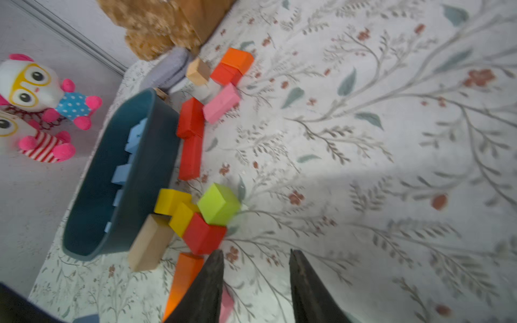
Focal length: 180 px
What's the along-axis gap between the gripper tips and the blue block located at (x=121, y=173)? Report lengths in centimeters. 21.1 centimeters.
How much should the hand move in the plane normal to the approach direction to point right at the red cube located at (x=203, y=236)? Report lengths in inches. 2.2 inches left; 2.4 inches down.
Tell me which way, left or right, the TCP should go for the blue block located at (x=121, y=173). Left.
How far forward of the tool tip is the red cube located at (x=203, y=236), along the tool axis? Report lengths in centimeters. 6.8 centimeters.
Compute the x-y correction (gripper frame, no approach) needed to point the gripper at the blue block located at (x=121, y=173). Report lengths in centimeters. 24.3 centimeters left; 7.8 centimeters down.
